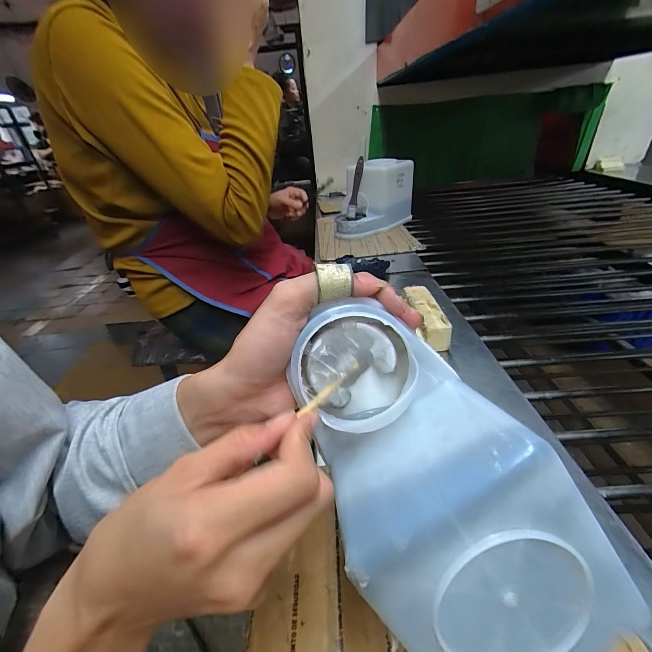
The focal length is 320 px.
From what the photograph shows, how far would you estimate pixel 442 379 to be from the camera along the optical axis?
191 mm

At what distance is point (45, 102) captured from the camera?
0.41 m

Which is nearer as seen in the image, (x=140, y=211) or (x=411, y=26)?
(x=140, y=211)

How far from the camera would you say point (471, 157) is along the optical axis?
4.093 ft

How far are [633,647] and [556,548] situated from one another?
14.5 centimetres

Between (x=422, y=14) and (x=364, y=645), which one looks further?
(x=422, y=14)

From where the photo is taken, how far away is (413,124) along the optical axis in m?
1.22

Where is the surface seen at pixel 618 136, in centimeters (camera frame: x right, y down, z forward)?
(118.1, -76.4, 128.1)

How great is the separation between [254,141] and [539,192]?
138.6 centimetres

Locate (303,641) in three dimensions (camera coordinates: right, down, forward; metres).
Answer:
(-0.014, 0.199, 0.200)

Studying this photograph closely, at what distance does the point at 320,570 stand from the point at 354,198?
0.80m

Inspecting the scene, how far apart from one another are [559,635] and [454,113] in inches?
57.00

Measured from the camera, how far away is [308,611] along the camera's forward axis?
21.3cm

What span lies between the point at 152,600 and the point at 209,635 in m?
0.23

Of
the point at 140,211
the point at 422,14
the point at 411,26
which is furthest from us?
the point at 411,26

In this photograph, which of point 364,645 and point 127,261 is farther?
point 127,261

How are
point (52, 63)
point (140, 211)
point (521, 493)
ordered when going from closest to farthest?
1. point (521, 493)
2. point (52, 63)
3. point (140, 211)

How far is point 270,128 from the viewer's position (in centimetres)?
44.5

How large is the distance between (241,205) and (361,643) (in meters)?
0.47

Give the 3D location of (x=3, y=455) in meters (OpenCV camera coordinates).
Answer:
(-0.208, 0.084, 0.205)

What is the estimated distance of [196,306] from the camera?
0.57 meters

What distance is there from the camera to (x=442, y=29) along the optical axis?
72.9 centimetres

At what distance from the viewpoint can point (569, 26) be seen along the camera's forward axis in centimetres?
90.3
